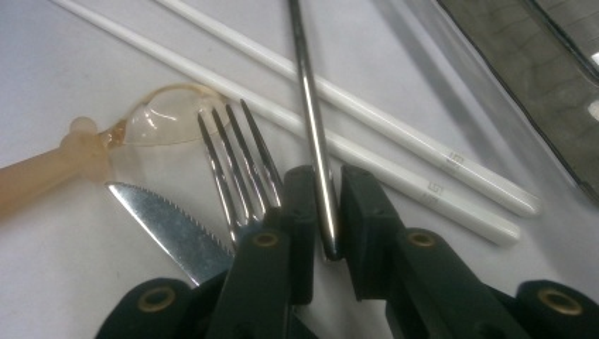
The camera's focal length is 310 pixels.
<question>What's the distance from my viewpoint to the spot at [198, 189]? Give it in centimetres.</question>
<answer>11.9 centimetres</answer>
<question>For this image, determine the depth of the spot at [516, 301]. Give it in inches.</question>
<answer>2.2 inches</answer>
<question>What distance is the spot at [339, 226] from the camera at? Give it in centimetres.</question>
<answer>8.9 centimetres</answer>
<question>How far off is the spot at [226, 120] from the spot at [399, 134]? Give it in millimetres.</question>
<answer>69 millimetres</answer>
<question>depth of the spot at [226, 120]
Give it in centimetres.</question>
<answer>12.6 centimetres</answer>
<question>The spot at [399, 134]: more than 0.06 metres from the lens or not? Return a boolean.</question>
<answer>true</answer>
